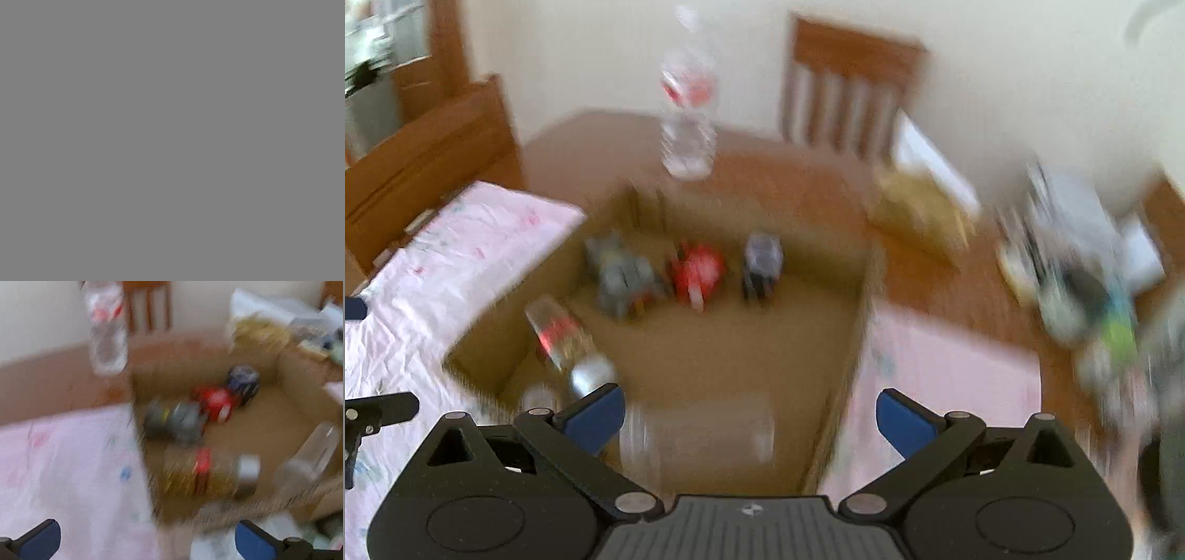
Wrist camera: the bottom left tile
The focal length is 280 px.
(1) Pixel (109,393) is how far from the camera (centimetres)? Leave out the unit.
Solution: 45.7
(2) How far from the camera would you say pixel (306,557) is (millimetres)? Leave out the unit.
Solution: 78
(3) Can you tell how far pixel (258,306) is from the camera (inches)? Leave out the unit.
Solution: 20.1
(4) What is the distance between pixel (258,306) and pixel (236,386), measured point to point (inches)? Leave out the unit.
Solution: 9.4
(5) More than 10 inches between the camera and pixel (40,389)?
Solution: Yes.
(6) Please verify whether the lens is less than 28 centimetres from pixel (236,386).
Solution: No.
